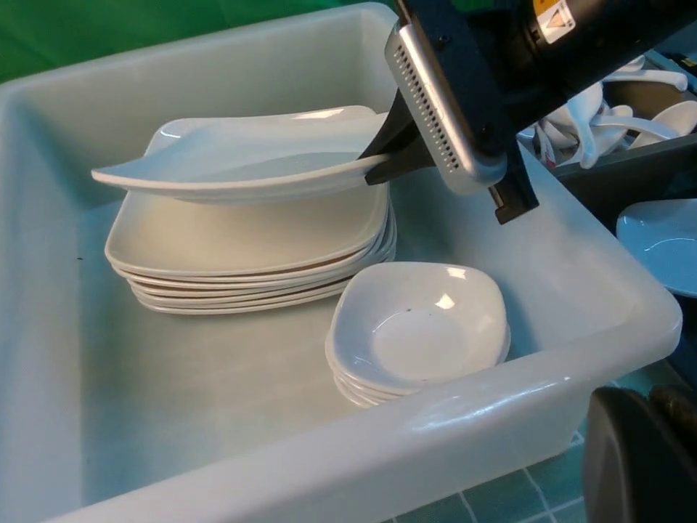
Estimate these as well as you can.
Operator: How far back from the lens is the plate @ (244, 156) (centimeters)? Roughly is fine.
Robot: 66 centimeters
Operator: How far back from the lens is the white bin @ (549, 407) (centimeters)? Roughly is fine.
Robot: 34 centimeters
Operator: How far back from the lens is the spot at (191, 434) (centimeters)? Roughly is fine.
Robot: 50 centimeters
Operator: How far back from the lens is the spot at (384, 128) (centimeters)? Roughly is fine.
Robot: 41 centimeters
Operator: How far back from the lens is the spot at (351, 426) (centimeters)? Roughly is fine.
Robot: 32 centimeters
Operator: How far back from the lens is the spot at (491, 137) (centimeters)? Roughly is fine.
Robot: 31 centimeters
